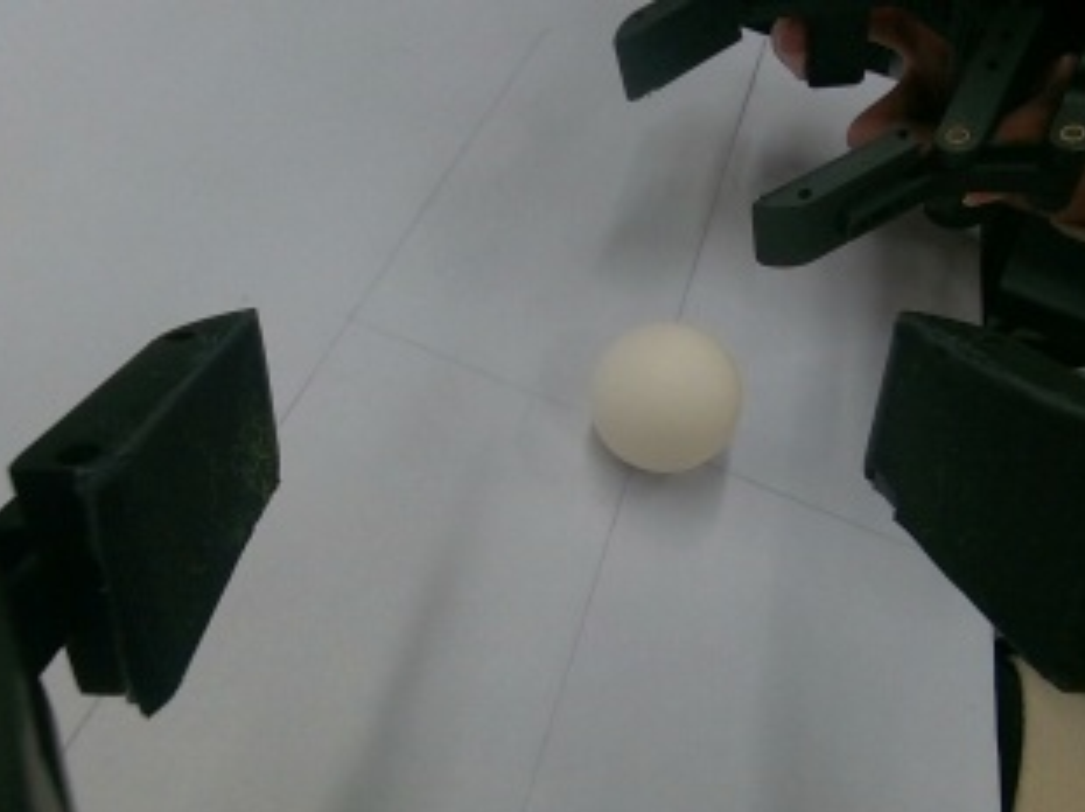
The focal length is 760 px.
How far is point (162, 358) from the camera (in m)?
0.085
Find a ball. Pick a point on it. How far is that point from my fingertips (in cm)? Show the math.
Where the fingertips would meet: at (557, 386), depth ≈ 10.8 cm
Ball: at (670, 397), depth ≈ 19.0 cm
Forward = object depth - fingertip depth = 19.0 - 10.8 = 8.2 cm
Right of the fingertips ≈ 3.2 cm
Down from the fingertips ≈ -0.1 cm
Straight-line distance = √(forward² + right² + down²) = √(8.2² + 3.2² + (-0.1)²) = 8.8 cm
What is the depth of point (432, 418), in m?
0.212
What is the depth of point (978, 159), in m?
0.180
